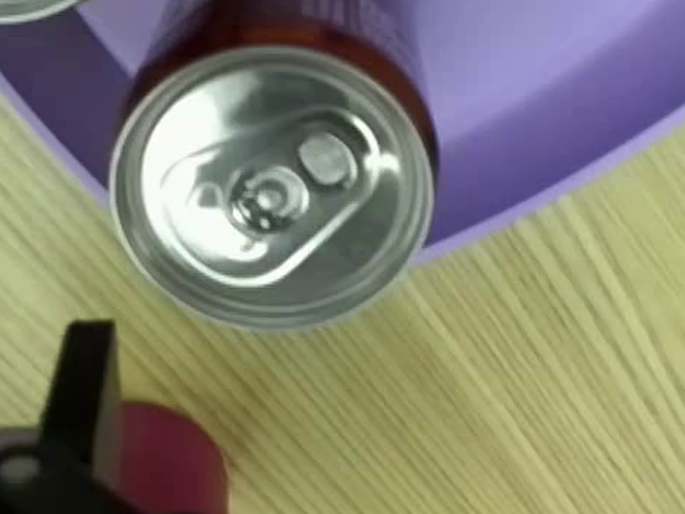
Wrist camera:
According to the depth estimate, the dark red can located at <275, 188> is 178 mm from the camera.
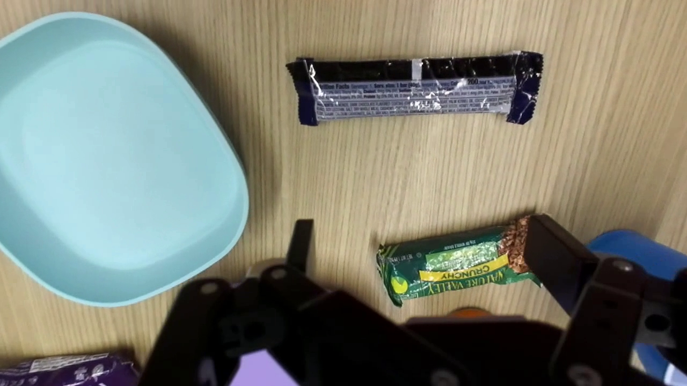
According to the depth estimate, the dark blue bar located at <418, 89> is 251 mm from the camera.
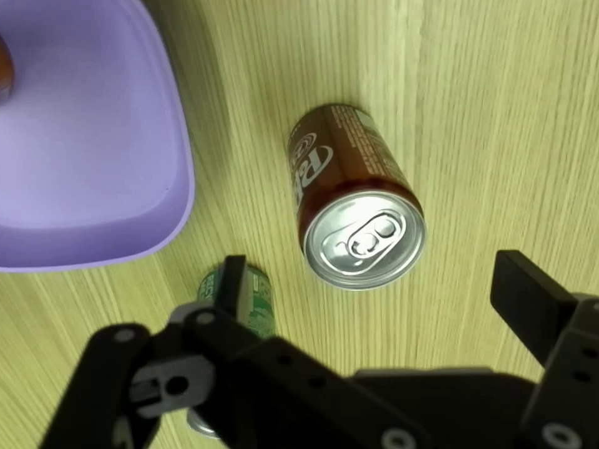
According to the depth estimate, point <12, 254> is 291 mm from the camera.
